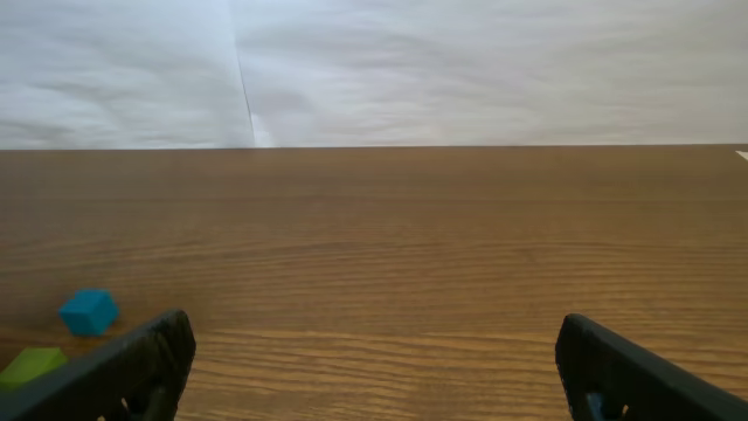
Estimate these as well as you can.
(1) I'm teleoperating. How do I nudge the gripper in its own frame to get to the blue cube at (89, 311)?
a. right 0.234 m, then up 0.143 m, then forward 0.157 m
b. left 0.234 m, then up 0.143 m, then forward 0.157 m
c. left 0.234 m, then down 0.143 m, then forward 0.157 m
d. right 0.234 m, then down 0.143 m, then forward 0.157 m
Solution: c. left 0.234 m, then down 0.143 m, then forward 0.157 m
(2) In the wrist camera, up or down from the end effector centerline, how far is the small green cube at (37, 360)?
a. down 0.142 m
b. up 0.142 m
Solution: a. down 0.142 m
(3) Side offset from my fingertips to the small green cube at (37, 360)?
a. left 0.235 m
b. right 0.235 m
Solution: a. left 0.235 m
